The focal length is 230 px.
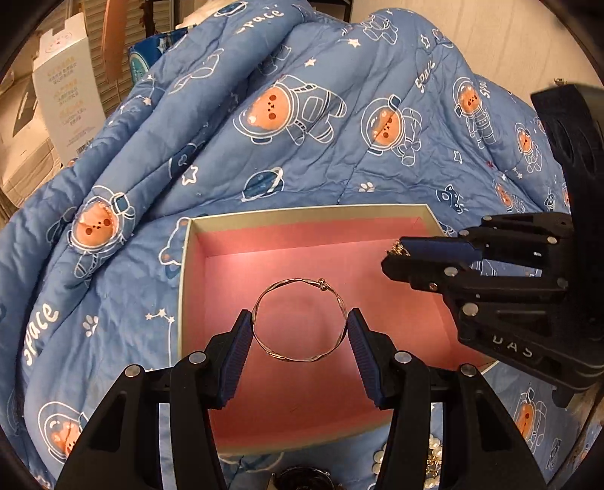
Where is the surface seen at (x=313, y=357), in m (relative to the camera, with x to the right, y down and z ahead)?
(0.008, 0.073, 0.151)

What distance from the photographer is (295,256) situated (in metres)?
0.197

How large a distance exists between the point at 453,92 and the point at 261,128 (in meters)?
0.307

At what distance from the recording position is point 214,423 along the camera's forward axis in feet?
0.376

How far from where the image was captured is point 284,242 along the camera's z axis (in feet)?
0.634

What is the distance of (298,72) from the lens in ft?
0.590

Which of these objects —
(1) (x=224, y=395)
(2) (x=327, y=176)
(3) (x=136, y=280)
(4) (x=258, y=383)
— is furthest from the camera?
(2) (x=327, y=176)

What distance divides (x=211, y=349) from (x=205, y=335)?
0.077 m

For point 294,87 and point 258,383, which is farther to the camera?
point 294,87

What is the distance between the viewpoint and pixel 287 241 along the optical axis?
193 millimetres

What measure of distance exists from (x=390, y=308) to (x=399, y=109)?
0.779 ft

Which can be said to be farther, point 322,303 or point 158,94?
point 158,94

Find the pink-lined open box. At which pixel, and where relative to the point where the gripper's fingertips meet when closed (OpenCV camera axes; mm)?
(302, 215), offset (1, -63, 40)

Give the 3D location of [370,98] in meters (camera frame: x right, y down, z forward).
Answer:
(0.080, -0.179, 0.214)

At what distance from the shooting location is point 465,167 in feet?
0.966

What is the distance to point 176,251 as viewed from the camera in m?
0.183

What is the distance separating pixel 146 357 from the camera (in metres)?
0.128

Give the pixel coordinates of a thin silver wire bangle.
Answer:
(300,320)

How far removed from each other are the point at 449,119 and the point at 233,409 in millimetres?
447
